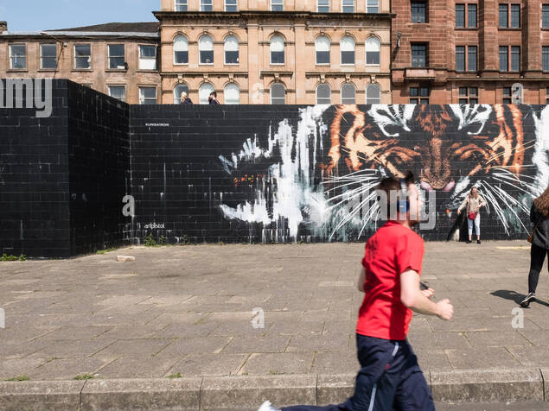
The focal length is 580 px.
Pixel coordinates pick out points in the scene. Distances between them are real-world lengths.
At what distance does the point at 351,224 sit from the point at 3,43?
42.9m

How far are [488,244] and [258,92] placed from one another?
2993 cm

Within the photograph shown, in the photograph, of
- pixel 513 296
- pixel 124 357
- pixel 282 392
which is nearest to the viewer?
pixel 282 392

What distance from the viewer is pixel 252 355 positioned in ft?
17.5

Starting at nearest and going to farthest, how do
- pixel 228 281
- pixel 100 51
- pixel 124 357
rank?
pixel 124 357
pixel 228 281
pixel 100 51

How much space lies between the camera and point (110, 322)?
7.03 meters

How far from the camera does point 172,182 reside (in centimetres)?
1669

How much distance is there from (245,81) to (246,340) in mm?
38274

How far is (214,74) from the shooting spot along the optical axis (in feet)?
142

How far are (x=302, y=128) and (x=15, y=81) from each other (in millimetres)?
6652

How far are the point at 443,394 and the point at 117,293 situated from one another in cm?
601

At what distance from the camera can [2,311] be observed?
7863 mm

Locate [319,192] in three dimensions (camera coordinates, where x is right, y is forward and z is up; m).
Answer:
(1.28, 16.29, 0.36)

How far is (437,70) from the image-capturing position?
39.1 metres

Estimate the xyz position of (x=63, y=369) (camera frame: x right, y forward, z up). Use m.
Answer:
(-1.72, 5.20, -1.39)

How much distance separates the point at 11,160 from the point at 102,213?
2.27 metres

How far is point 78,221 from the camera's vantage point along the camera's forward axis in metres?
14.3

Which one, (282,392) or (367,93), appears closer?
(282,392)

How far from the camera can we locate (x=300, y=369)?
482cm

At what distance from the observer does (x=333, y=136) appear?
16275mm

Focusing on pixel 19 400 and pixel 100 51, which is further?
pixel 100 51

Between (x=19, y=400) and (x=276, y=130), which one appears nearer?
(x=19, y=400)

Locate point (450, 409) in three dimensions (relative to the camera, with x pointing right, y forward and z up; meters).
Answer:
(1.32, 4.18, -1.56)
